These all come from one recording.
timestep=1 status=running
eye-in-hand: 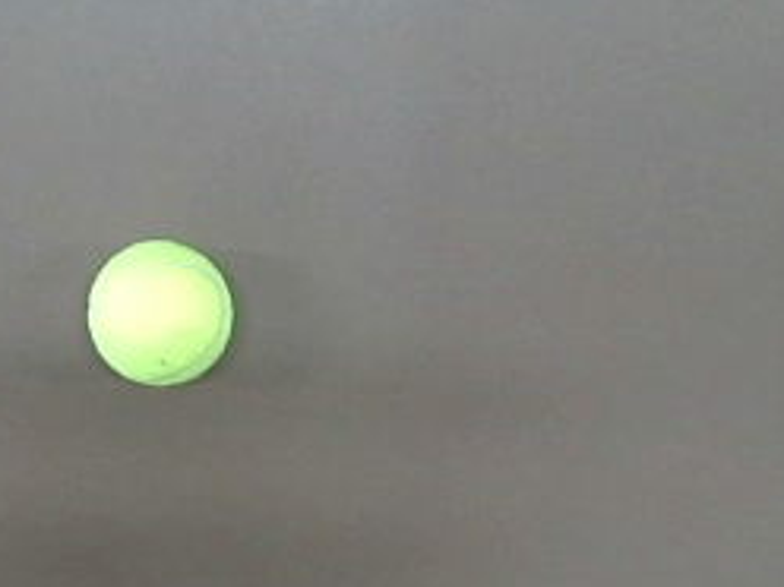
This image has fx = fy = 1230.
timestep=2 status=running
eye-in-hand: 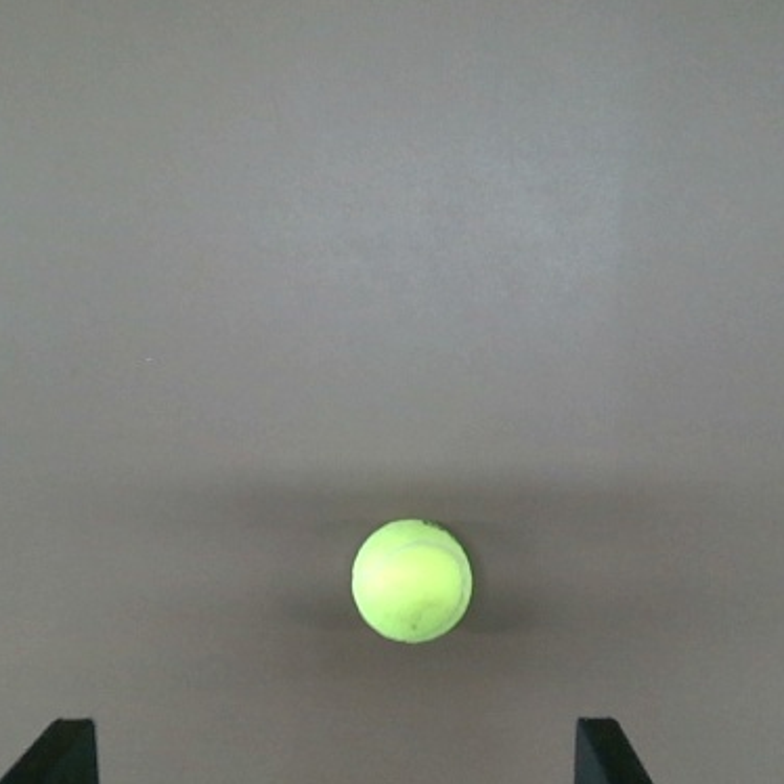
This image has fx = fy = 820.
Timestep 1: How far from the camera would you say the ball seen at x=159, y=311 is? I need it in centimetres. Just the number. 54.1
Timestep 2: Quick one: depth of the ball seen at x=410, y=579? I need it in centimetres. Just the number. 42.6
